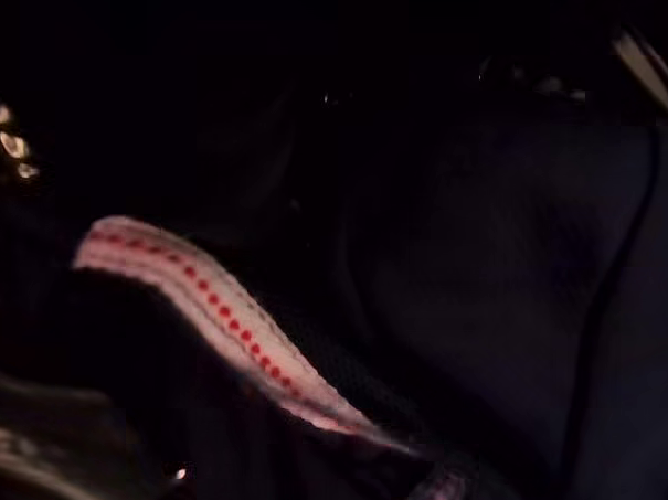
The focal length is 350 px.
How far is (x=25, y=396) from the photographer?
0.069m

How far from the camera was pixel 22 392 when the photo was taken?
0.227 feet

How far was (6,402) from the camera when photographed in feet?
0.223

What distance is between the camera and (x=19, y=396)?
6.9 centimetres

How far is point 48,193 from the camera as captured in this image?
0.073 metres

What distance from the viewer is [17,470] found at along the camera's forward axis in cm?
6.5

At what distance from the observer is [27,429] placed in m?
0.067
